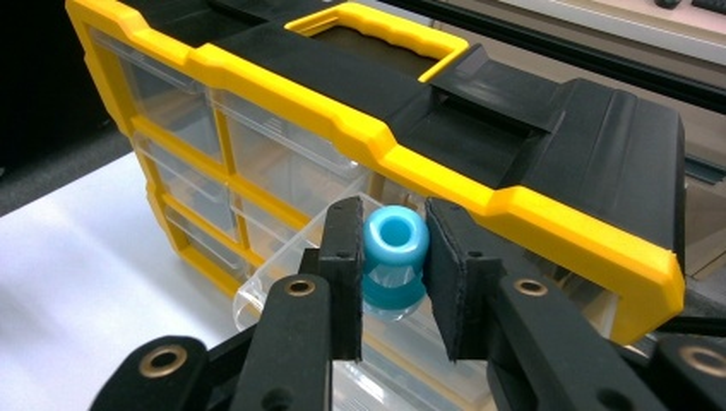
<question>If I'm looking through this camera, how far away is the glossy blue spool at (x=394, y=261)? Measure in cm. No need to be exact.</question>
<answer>9 centimetres</answer>
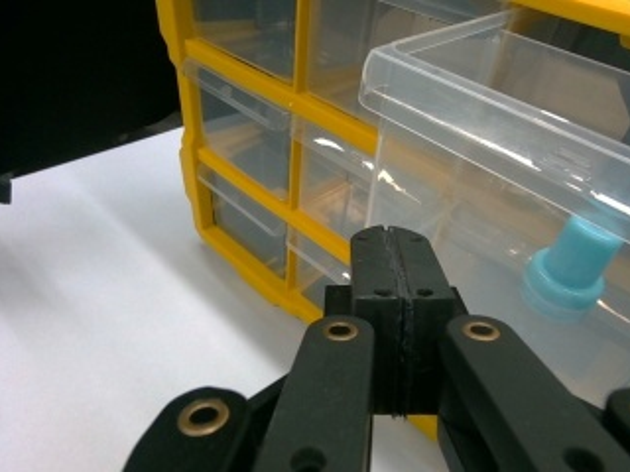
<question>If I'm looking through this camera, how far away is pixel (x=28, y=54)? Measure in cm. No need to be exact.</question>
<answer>124 centimetres</answer>
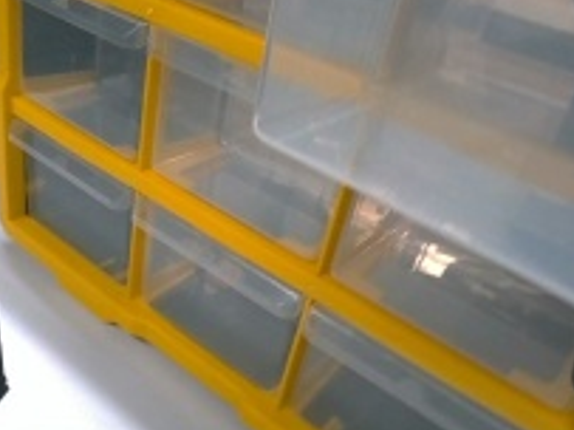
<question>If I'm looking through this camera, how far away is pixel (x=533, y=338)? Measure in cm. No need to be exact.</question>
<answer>24 centimetres</answer>
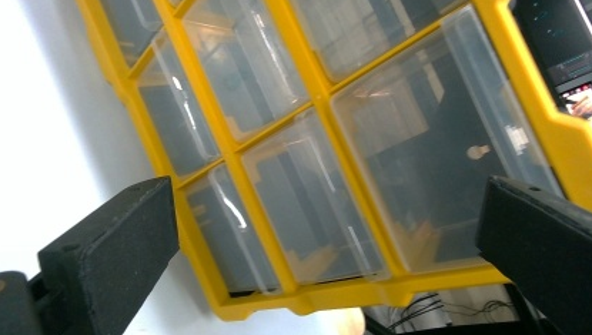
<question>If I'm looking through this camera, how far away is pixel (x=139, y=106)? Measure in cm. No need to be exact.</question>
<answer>31 centimetres</answer>
